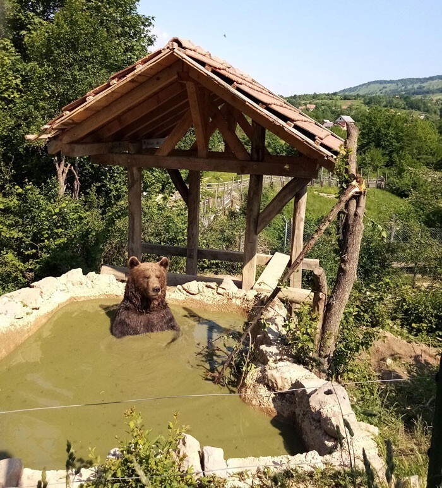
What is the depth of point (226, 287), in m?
7.266
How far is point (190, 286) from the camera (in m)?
7.402
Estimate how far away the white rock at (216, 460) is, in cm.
316.0
